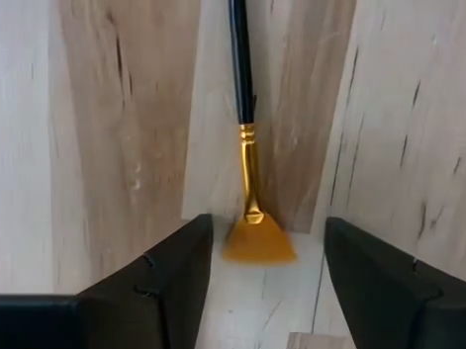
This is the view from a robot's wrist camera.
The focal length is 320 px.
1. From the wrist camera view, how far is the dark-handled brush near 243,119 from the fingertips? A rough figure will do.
Approx. 4 cm.
